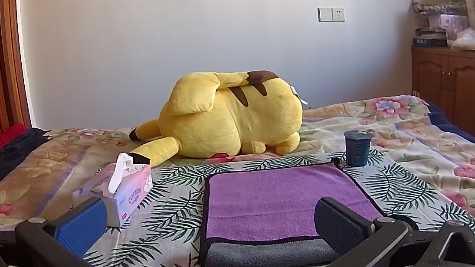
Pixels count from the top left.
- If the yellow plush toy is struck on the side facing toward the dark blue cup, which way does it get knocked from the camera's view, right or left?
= left
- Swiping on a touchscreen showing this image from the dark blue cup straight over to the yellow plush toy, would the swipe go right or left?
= left
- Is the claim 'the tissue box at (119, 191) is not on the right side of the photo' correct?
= yes
